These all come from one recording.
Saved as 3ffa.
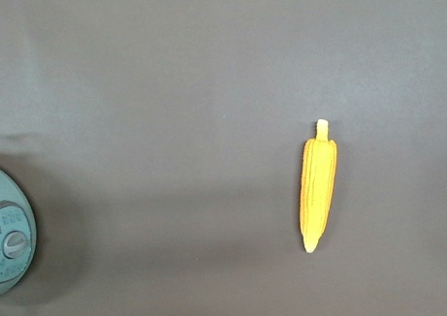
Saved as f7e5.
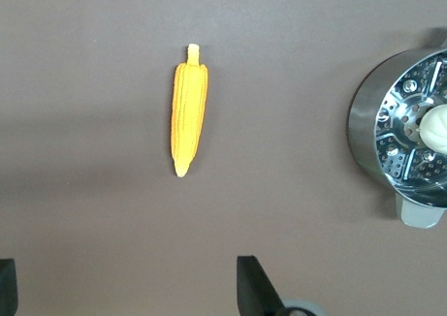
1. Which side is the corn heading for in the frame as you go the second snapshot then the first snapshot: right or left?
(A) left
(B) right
(B)
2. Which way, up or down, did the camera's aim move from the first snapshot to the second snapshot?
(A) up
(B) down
(B)
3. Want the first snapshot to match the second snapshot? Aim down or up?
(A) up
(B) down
(B)
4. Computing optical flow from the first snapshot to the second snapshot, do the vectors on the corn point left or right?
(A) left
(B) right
(A)
